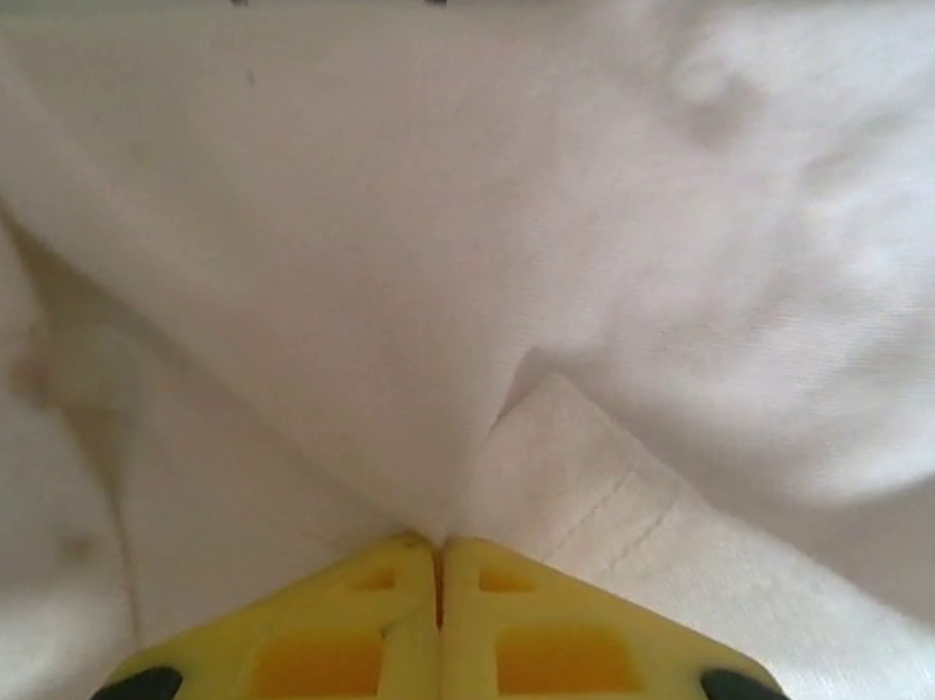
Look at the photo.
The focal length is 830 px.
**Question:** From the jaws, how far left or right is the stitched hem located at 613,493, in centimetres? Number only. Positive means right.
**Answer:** 2.7

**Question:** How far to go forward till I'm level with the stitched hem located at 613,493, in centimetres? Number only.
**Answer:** 2.8

